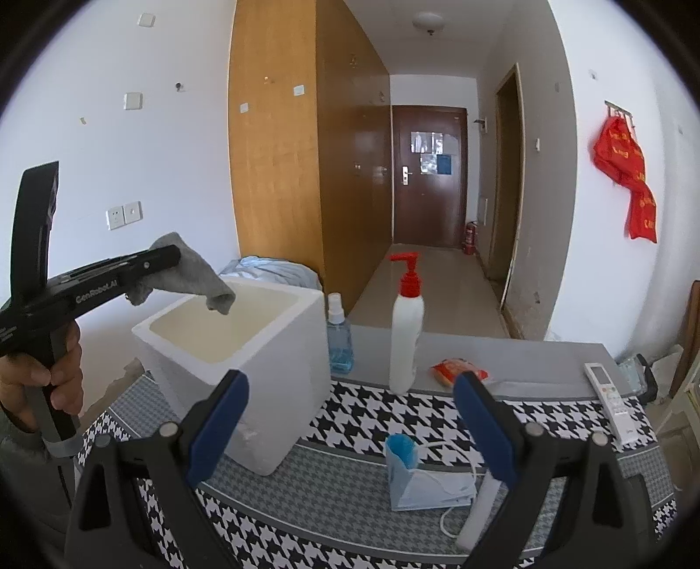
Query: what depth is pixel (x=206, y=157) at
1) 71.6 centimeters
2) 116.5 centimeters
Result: 2
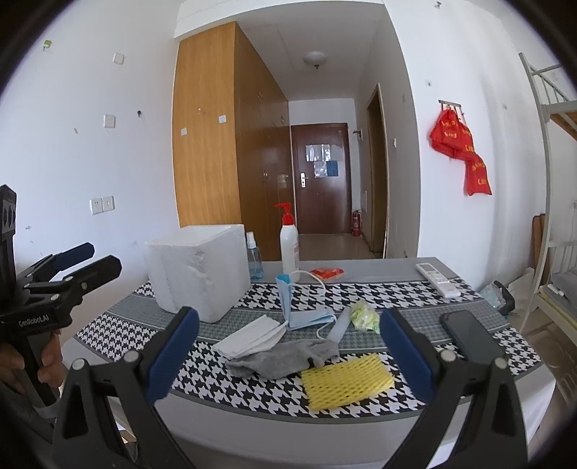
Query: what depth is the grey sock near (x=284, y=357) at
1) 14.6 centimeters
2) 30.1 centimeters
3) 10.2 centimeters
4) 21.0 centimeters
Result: 2
